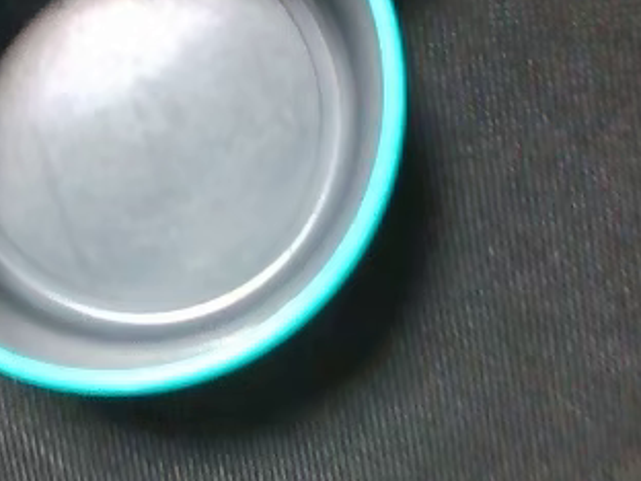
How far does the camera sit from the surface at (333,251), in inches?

9.5 inches

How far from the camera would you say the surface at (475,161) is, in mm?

299 millimeters

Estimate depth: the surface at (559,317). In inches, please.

11.9 inches

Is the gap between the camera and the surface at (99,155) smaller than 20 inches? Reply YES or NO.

YES

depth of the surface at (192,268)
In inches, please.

11.7 inches

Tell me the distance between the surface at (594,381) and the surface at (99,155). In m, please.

0.129 meters

